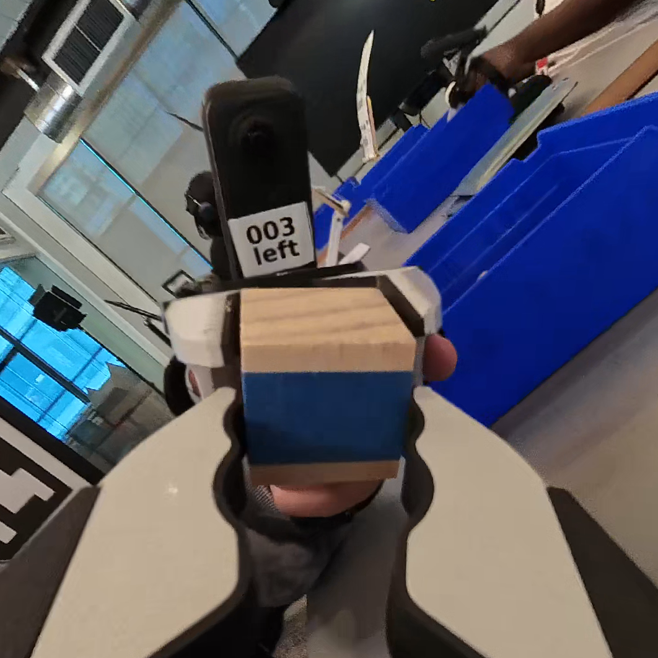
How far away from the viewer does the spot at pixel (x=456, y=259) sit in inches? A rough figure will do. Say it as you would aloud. Twenty-two inches.
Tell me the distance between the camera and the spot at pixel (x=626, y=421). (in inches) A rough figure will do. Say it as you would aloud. Twelve inches.
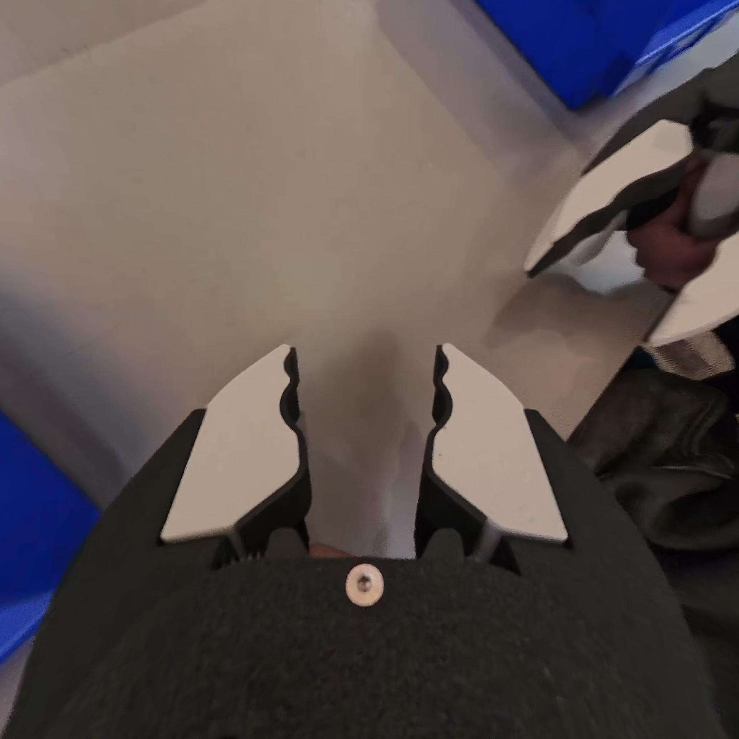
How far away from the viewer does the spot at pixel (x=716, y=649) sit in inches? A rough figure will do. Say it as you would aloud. Eight inches.
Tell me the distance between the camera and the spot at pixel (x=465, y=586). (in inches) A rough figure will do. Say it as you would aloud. Two inches.
